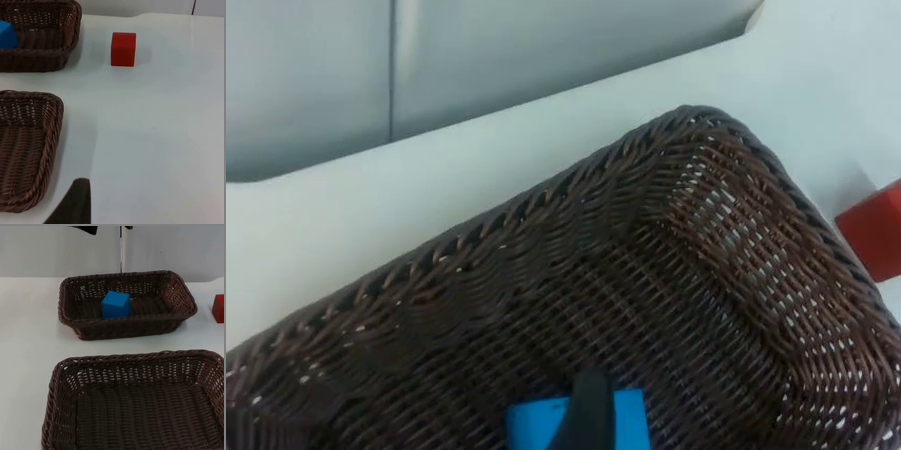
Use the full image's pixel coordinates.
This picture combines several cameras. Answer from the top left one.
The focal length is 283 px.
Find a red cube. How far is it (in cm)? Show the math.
Location: (123, 48)
Edges: (122, 66), (123, 32)
Apparent size = sqrt((123 - 122)^2 + (66 - 32)^2) = 34 px
True size ≈ 6.7 cm
Distance = focal length * true size / apparent size = 283 * 6.7 / 34 = 55.8 cm
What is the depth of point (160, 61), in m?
0.604
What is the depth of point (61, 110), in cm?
43.6
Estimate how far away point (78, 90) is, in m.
0.556
